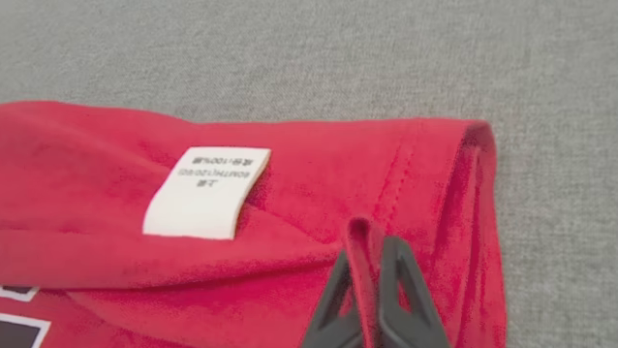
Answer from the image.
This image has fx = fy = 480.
Between the spot at x=158, y=42 and the spot at x=577, y=169, the one lying at greater depth is the spot at x=158, y=42.
The photo places the spot at x=89, y=287 at a depth of 0.145 m.
Measured from the camera, the closer of the spot at x=210, y=17 and the spot at x=400, y=131 is the spot at x=400, y=131.
Measured from the camera, the spot at x=547, y=259 is 0.108 m away.
The spot at x=360, y=113 has a depth from the camera of 0.161 m.
In the real scene, the spot at x=400, y=131 and the spot at x=210, y=17 are separated by 0.153 m, point to point.
The 3D distance between the spot at x=547, y=259 and the spot at x=360, y=113 comes to 0.078 m.
